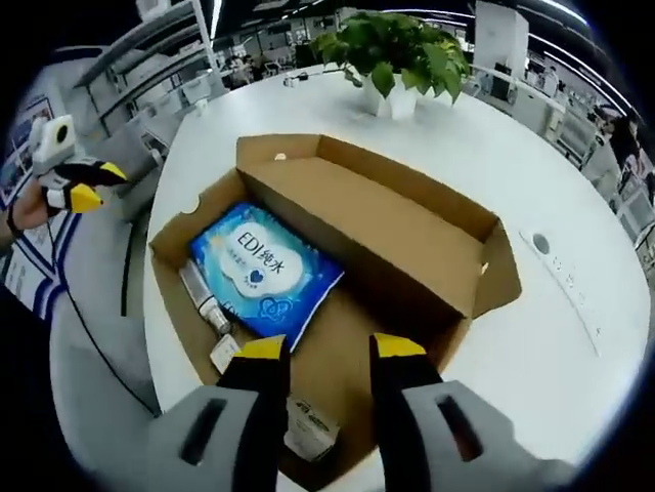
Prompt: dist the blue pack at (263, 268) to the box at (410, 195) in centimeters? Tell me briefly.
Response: Somewhere around 20.0 cm.

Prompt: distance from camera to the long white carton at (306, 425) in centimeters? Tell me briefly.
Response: Approximately 14.3 cm.

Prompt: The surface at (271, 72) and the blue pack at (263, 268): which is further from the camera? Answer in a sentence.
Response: The farther one is the surface at (271, 72).

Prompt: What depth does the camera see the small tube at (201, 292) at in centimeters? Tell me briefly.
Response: Somewhere near 21.3 cm.

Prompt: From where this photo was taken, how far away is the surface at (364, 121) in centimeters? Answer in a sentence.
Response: It's 45.9 cm away.

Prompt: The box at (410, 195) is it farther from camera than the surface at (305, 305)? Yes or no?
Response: yes

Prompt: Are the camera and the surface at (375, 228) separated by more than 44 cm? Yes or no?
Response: no

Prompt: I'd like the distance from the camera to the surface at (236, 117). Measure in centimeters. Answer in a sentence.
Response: The surface at (236, 117) sits about 64.0 cm away.

